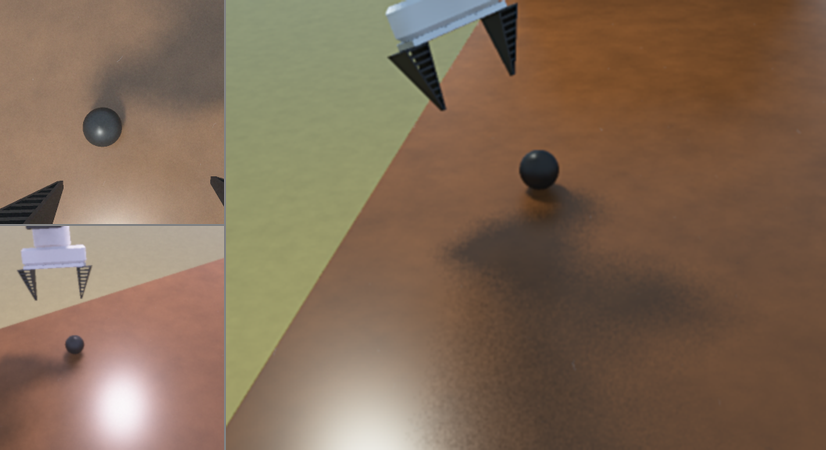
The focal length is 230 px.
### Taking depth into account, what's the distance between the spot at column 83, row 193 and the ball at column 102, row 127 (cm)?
7.1

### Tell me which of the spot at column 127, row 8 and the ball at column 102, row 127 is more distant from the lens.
spot at column 127, row 8

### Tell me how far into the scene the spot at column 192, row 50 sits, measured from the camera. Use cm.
22.4

